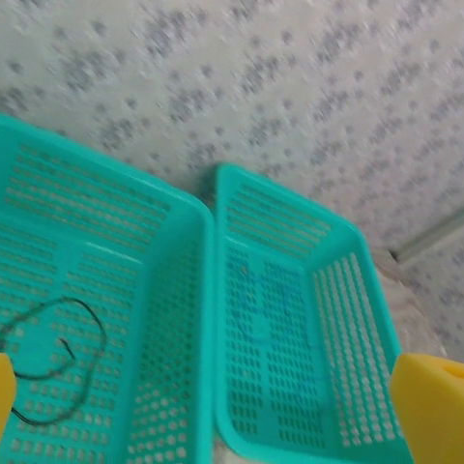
Estimate the left/right move needed to align the gripper with the teal basket near 18,219. [cm] Use a full sentence.
The arm's lateral step to align the jaws with the teal basket near 18,219 is 20.1 centimeters left.
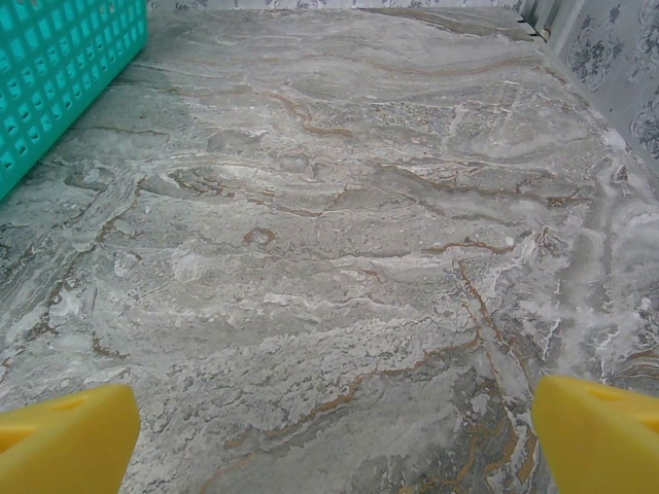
Estimate the left/right move needed to align the gripper with the teal basket near 65,48. [cm] Use a full sentence.
The arm's lateral step to align the jaws with the teal basket near 65,48 is 14.2 centimeters left.
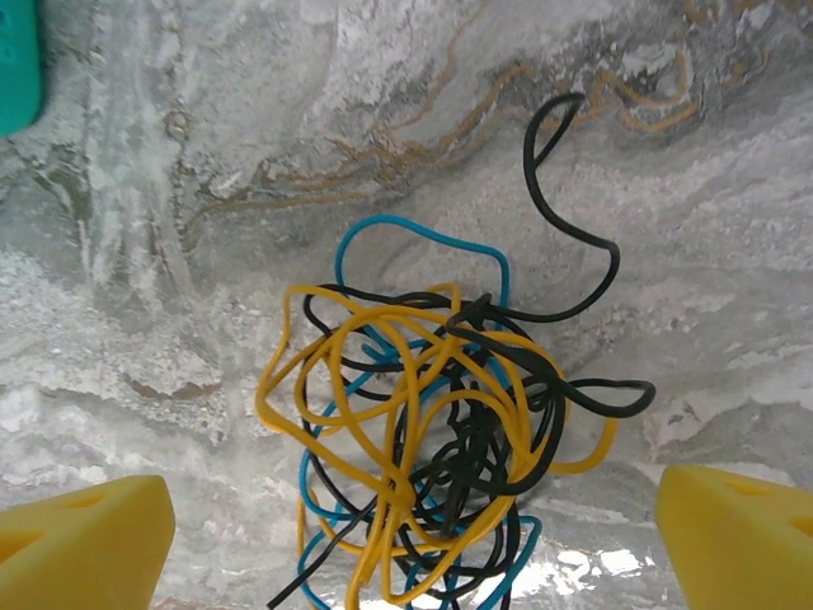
Estimate the left/right move needed to align the gripper with the teal basket near 20,76. [cm] Use a full sentence.
The arm's lateral step to align the jaws with the teal basket near 20,76 is 12.8 centimeters left.
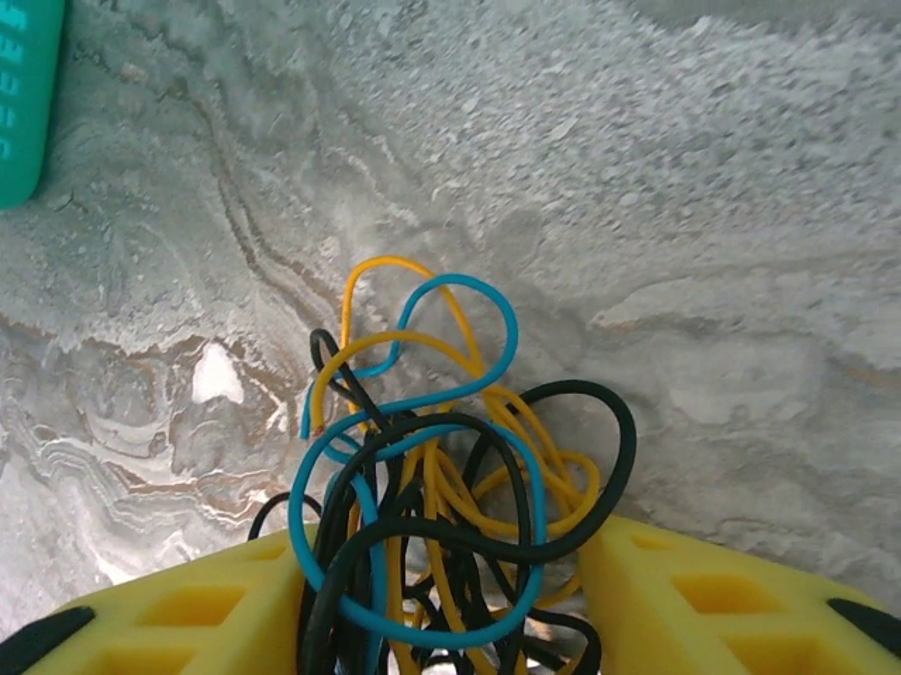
Estimate the left/right move needed to align the gripper with the teal basket near 26,108. [cm] Use a full sentence.
The arm's lateral step to align the jaws with the teal basket near 26,108 is 14.7 centimeters left.
